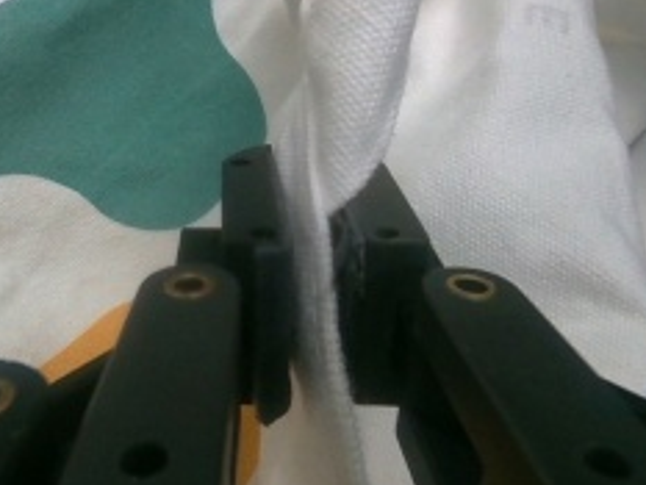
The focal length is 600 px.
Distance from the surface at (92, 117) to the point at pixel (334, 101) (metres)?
0.114 m
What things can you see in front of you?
White woven fabric, patterned cloth, black gripper fingers
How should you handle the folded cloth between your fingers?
Hold it firmly enough that it doesn't slip, and move slowly so it doesn't snag or pull.
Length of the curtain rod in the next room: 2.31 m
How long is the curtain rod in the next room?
2.31 m
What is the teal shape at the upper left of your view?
It is a rounded teal patch on a pale cloth.
